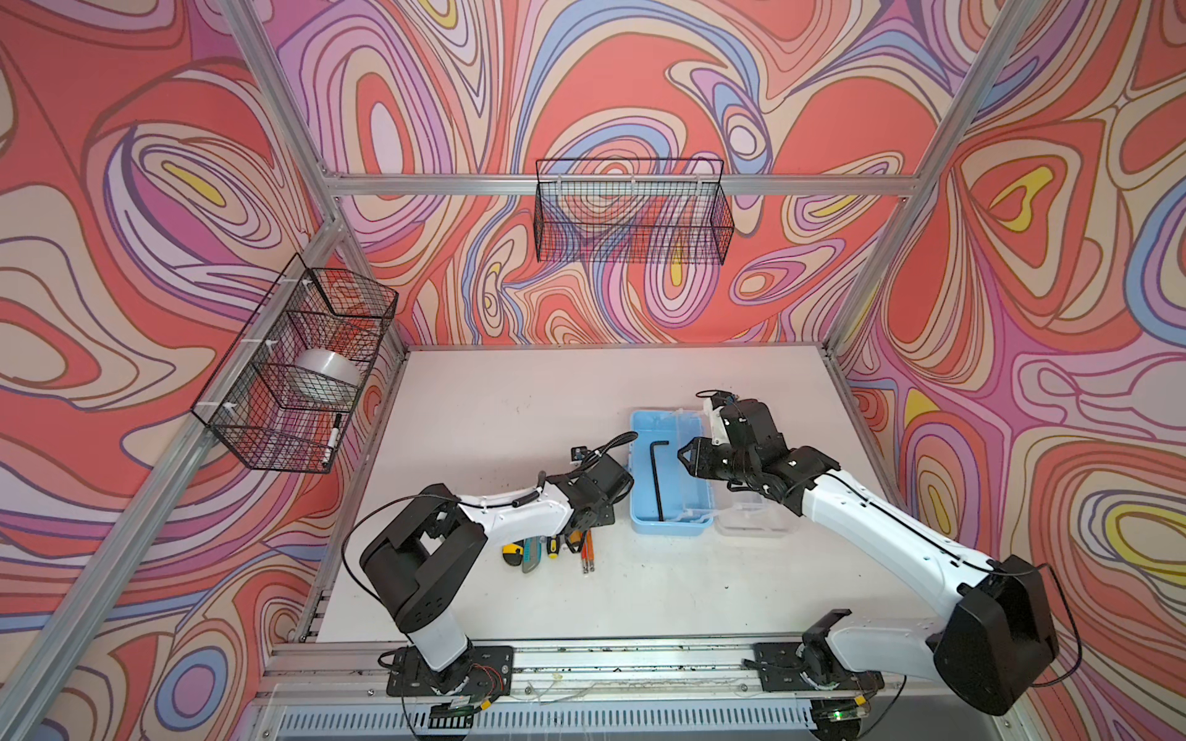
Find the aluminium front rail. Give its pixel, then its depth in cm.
(676, 687), 73.7 cm
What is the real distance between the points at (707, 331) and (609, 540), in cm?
64.9
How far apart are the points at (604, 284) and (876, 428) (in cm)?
75.4
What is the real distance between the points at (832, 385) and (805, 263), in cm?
31.7
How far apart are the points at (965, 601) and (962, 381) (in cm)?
57.5
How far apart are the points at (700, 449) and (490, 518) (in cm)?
36.5
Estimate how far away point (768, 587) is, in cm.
84.6
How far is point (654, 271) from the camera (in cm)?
112.2
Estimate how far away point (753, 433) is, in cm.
62.4
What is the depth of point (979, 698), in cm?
42.9
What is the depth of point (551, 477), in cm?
66.4
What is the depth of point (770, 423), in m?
0.633
